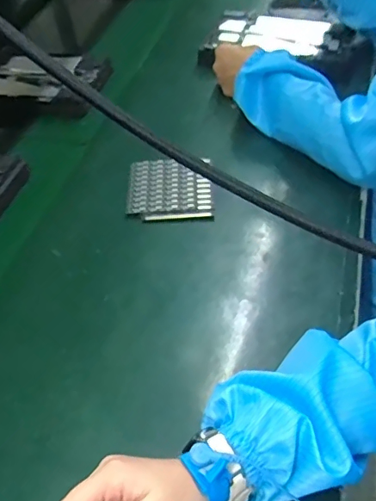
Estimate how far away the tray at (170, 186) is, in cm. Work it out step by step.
Endpoints: (127, 191), (212, 191)
Actual span ≈ 10.8 cm
Span in the image = 212 − 127 = 85 px
Focal length ≈ 480 px
Distance from the camera = focal length × actual span ÷ span in the image = 480 × 10.8 ÷ 85 = 61.0 cm
